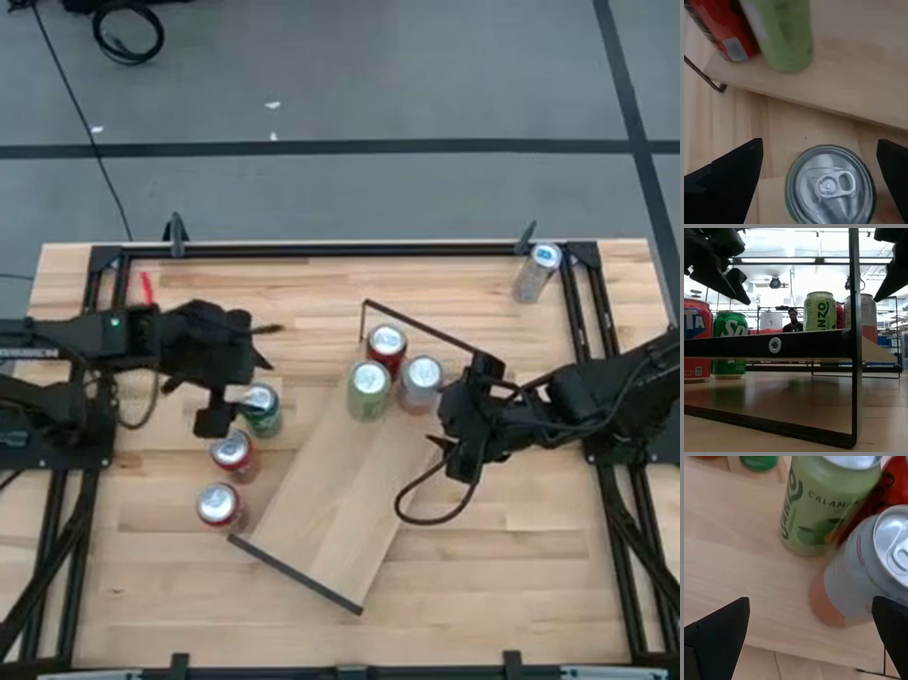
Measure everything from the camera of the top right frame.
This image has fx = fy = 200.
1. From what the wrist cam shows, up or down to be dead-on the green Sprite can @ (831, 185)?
Down.
